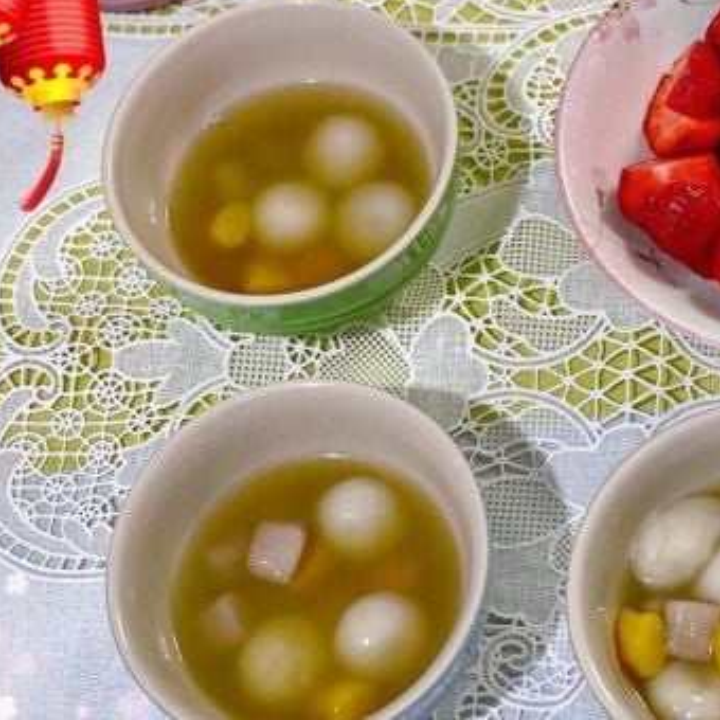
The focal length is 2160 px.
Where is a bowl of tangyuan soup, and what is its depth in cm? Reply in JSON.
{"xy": [286, 166], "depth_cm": 70.4}
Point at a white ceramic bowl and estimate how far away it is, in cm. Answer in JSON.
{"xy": [240, 77], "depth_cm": 70.8}
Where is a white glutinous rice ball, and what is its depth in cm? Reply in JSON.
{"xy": [678, 541], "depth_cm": 61.7}
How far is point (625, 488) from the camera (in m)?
0.604
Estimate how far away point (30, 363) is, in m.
0.687
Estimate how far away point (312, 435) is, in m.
0.639
